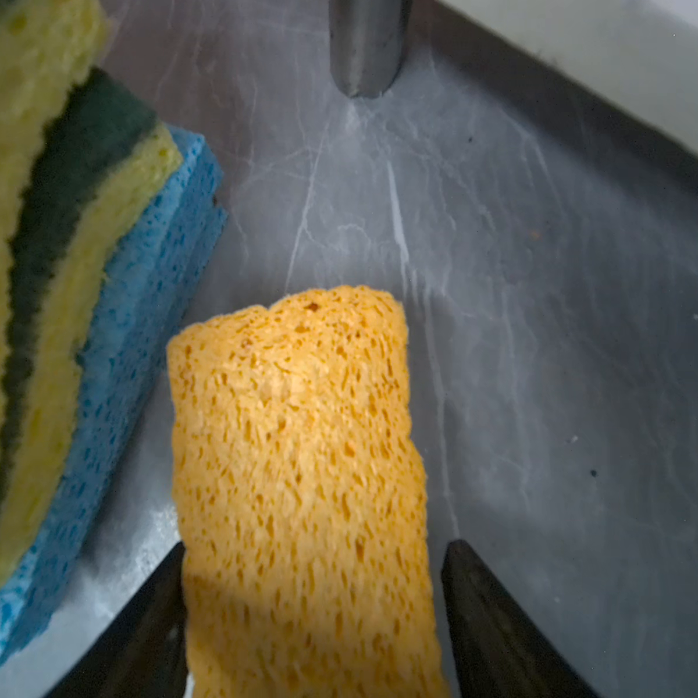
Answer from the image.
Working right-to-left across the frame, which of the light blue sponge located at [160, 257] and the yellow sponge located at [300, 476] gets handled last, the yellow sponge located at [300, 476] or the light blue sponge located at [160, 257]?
the light blue sponge
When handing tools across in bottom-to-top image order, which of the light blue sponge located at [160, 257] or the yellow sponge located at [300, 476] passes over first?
the yellow sponge
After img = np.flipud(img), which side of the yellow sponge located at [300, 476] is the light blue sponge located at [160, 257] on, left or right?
left
